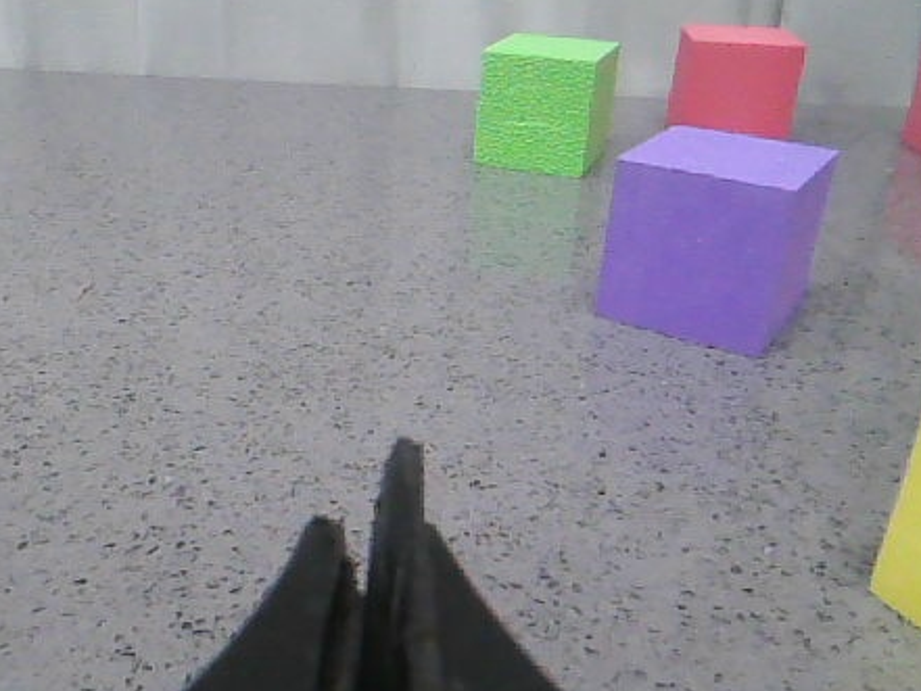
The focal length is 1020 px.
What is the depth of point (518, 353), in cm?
34.6
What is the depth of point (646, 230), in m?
0.353
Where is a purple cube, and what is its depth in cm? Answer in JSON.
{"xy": [717, 209], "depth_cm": 33.7}
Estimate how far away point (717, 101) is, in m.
0.588
